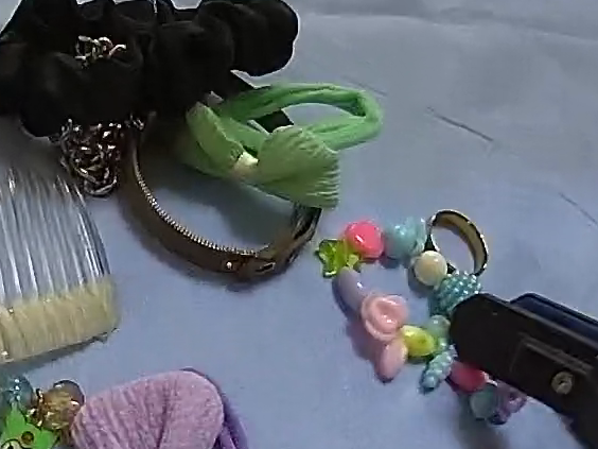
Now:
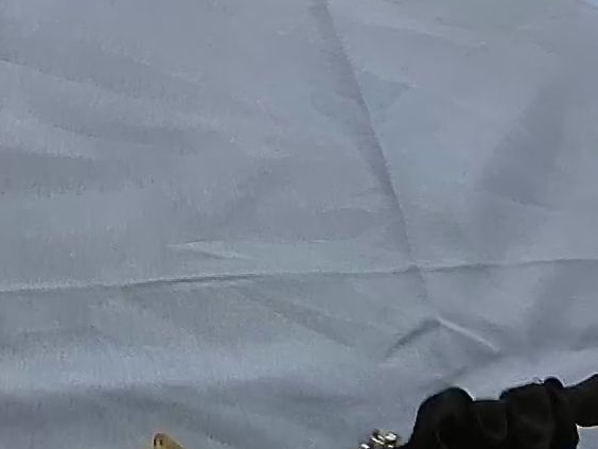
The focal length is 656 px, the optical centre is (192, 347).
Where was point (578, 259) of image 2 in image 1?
out of view
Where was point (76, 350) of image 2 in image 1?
out of view
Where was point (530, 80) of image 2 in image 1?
out of view
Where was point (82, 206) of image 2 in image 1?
out of view
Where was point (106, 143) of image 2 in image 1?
out of view
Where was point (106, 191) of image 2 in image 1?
out of view
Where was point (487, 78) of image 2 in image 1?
out of view
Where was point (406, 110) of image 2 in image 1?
out of view
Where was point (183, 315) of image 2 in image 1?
out of view
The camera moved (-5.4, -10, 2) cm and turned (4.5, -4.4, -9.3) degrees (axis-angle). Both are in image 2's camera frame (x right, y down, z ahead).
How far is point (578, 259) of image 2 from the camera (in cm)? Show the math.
Match in image 1: out of view, so can't triangulate
Estimated depth ≈ 22.8 cm
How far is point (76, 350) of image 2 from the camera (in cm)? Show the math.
Match in image 1: out of view, so can't triangulate
Estimated depth ≈ 15.7 cm
